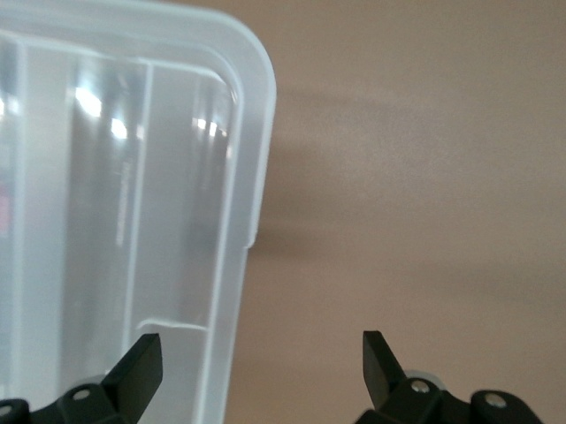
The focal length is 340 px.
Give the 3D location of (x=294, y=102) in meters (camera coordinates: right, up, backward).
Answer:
(0.009, 0.107, -0.330)

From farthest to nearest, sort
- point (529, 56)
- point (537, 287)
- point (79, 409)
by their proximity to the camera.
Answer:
point (537, 287) > point (529, 56) > point (79, 409)

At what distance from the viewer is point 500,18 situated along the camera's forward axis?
309 mm

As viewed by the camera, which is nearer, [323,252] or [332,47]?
[332,47]

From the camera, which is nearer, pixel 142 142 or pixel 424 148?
pixel 142 142

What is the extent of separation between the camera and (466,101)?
1.058 feet

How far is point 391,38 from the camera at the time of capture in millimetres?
316

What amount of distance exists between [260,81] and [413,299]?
28.9 centimetres

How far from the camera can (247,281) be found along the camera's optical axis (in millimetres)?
364

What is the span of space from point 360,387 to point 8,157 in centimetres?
39.4

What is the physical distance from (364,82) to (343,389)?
0.33 m

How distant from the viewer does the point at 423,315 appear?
1.189 ft

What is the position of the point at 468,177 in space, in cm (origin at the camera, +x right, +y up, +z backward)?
(18.0, 3.6, -33.5)

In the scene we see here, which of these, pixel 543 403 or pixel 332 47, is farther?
pixel 543 403

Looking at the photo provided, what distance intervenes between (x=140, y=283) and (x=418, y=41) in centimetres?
33.0

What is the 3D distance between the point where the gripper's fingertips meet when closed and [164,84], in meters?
0.19

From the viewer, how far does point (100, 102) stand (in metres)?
0.25

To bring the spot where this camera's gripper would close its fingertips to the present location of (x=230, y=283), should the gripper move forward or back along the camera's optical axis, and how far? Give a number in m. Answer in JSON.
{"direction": "forward", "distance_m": 0.023}

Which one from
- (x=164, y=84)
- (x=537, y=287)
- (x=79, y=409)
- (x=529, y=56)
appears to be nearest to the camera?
(x=79, y=409)

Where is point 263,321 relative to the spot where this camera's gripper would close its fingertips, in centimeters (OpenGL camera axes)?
(-1.2, -5.7, -20.7)

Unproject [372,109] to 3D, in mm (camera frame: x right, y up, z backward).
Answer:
(84, 100, -328)

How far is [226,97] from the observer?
24.7 cm

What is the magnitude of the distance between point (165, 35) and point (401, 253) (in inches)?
11.30

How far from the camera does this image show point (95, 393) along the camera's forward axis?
10.4cm

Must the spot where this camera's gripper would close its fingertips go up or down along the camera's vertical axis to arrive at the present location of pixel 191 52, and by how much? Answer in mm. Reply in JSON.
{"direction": "up", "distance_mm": 159}

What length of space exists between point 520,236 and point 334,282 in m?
0.19

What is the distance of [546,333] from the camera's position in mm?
359
